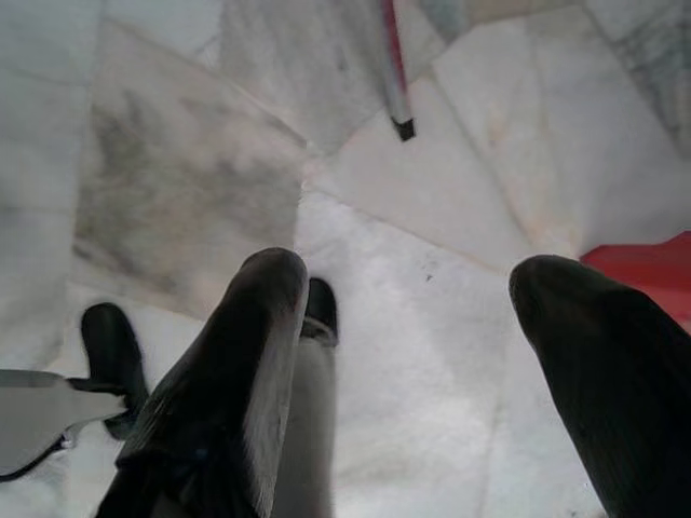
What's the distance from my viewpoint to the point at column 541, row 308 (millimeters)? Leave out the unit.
89
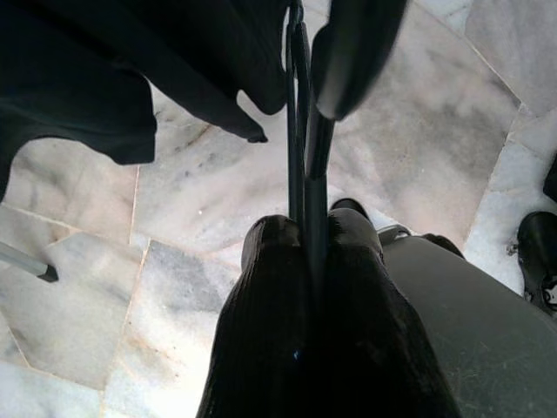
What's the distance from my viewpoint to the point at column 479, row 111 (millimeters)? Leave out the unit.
634
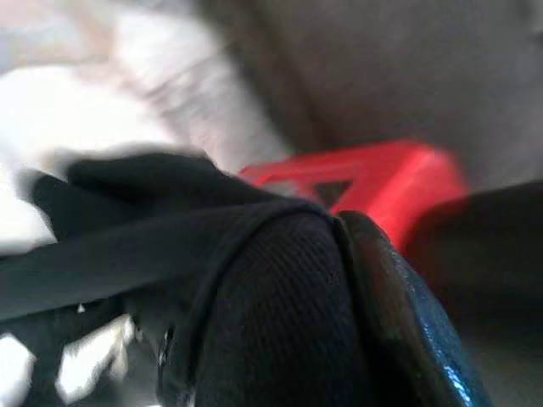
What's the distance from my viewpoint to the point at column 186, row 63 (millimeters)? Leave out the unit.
754
